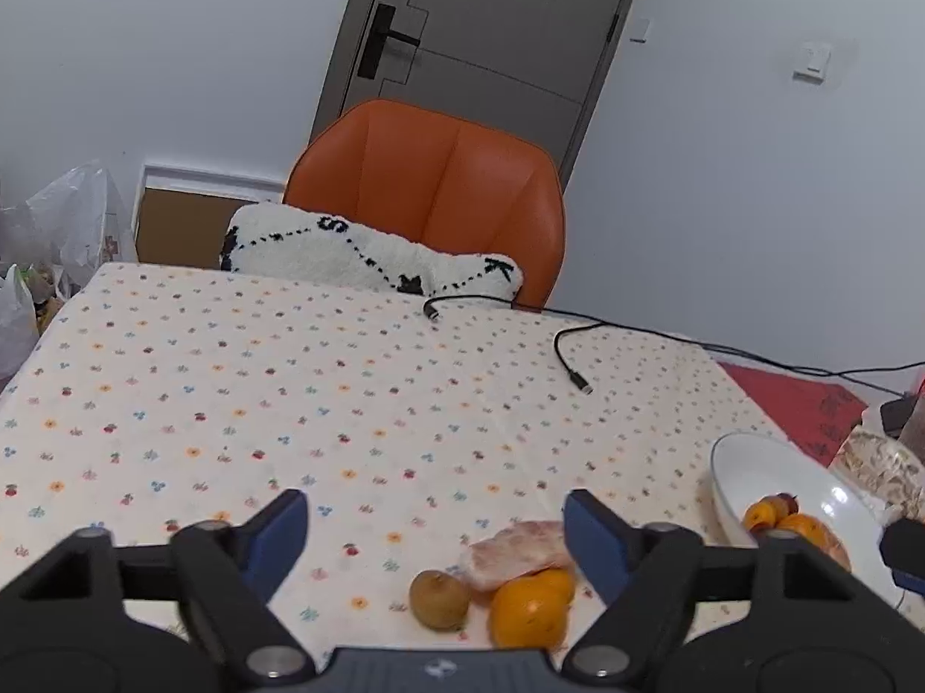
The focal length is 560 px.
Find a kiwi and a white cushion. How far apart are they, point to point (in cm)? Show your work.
Kiwi: at (440, 601), depth ~ 22.8 cm
White cushion: at (356, 250), depth ~ 83.4 cm
Gap in the image plane ~ 31.3 cm
Depth gap = 83.4 - 22.8 = 60.6 cm
Distance = sqrt(gap in the image plane**2 + depth gap**2) = sqrt(31.3**2 + 60.6**2) = 68.2 cm
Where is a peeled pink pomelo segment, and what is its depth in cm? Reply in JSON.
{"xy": [519, 552], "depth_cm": 26.0}
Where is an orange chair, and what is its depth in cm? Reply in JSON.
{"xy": [437, 182], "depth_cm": 93.8}
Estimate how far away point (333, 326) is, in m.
0.454
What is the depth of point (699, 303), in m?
1.260
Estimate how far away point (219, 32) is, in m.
1.270
